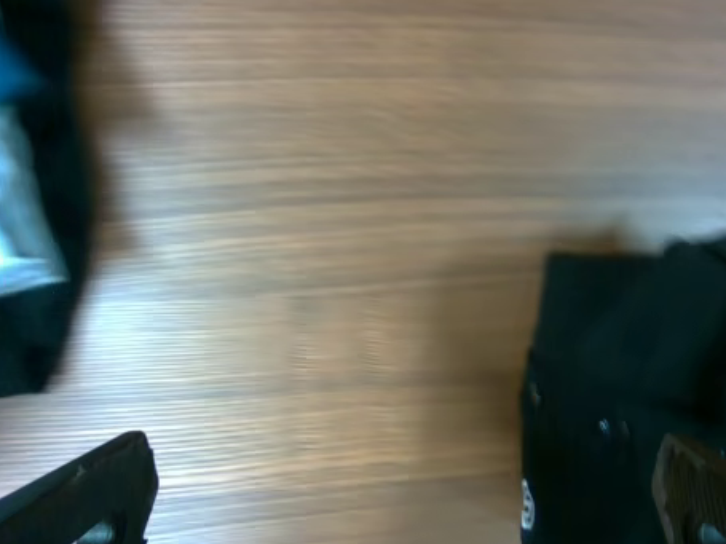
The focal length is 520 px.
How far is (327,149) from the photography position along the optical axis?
275 mm

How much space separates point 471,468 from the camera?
0.285m

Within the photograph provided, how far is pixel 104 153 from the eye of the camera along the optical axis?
0.268 metres

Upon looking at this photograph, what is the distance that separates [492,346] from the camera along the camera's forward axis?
284 millimetres

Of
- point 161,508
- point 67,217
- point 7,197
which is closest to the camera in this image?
point 7,197

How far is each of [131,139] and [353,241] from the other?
0.121 metres

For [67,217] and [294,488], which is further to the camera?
[294,488]

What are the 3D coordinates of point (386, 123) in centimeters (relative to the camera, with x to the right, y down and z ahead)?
(1.3, -7.9, 27.6)

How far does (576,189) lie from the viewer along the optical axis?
11.20 inches

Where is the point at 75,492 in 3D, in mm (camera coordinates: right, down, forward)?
(-41, 31, 77)

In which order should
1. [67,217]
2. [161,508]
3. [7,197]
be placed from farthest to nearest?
[161,508], [67,217], [7,197]

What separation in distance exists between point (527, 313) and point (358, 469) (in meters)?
0.127

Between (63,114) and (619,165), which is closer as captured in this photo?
(63,114)

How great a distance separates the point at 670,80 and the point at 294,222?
0.232 metres

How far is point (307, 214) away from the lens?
275 mm

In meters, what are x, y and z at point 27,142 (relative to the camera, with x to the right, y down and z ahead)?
(-0.141, -0.055, 0.232)

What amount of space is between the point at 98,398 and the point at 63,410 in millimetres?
17

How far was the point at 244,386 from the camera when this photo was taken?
27.5 centimetres

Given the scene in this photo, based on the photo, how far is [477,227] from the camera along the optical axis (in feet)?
0.923

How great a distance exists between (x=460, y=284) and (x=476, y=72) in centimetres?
11.6

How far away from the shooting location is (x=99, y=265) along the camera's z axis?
0.269 m

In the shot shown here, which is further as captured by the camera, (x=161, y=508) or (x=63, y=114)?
(x=161, y=508)
